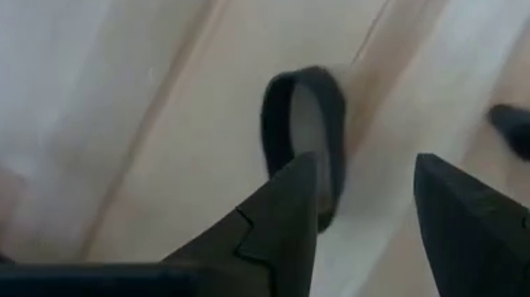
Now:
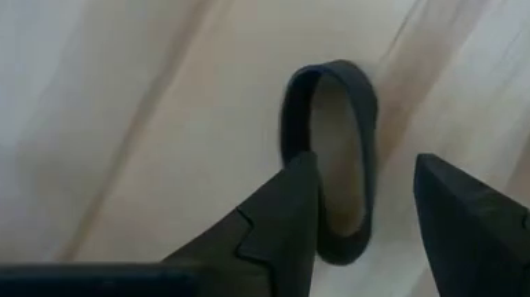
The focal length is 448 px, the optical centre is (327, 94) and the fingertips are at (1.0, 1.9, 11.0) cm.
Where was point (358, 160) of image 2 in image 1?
[326, 151]
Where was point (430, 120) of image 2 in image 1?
[393, 115]
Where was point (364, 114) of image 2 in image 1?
[330, 115]
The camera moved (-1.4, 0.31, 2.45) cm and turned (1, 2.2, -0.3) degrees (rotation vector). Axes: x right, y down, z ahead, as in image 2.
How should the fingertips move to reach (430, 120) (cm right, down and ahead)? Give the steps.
Same point in image 1: (393, 115)
Lens distortion: small
Corrected for the turn = (393, 115) rotated by (-1, -2.2, 0.3) degrees = (375, 123)
Shift in x = 375 - 430 = -55 px
Pixels from centre = 375 - 327 = 48 px
Depth = (focal length · move right - pixels from centre · move ahead) / shift = (448 · (-1.4) - 48 · 2.45) / (-55) = (-627.2 - 117.6) / (-55) = -744.8 / (-55) = 13.5 cm
Right of the camera = (x - centre x) · depth / focal length = (430 - 327) · 13.5 / 448 = 3.1 cm
Down from the camera = (y - centre y) · depth / focal length = (120 - 94) · 13.5 / 448 = 0.8 cm
Offset = (right, down, depth) - fingertips = (3.1, 0.8, 13.5) - (1.0, 1.9, 11.0) = (2.1, -1.1, 2.5) cm
Between the fingers? no
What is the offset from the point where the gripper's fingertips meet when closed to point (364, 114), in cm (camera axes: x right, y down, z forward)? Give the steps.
Same point in image 1: (330, 115)
Lens distortion: small
Corrected for the turn = (330, 115) rotated by (-1, -2.2, 0.3) degrees = (313, 123)
Shift in x = 313 - 364 = -51 px
Pixels from centre = 313 - 327 = -14 px
Depth = (focal length · move right - pixels from centre · move ahead) / shift = (448 · (-1.4) - (-14) · 2.45) / (-51) = (-627.2 - (-34.3)) / (-51) = -592.9 / (-51) = 11.6 cm
Right of the camera = (x - centre x) · depth / focal length = (364 - 327) · 11.6 / 448 = 1.0 cm
Down from the camera = (y - centre y) · depth / focal length = (114 - 94) · 11.6 / 448 = 0.5 cm
Offset = (right, down, depth) - fingertips = (1.0, 0.5, 11.6) - (1.0, 1.9, 11.0) = (0.0, -1.4, 0.6) cm
Between the fingers? maybe
